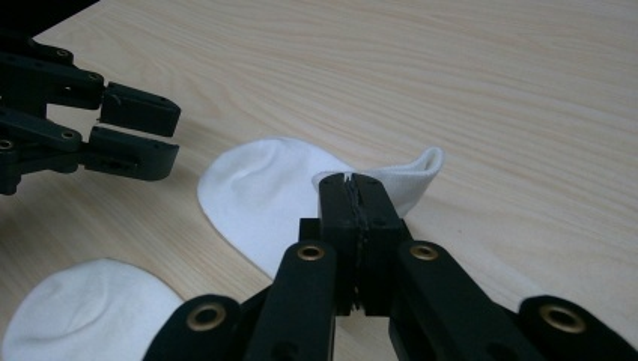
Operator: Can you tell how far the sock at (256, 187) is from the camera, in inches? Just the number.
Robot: 8.1
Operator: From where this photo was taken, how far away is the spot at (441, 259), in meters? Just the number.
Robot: 0.065
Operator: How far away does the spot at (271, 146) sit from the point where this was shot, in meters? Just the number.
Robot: 0.224
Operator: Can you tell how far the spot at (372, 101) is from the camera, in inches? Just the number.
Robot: 9.4
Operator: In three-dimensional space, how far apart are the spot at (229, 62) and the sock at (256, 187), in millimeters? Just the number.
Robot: 144
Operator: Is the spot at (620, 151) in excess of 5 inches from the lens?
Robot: Yes.
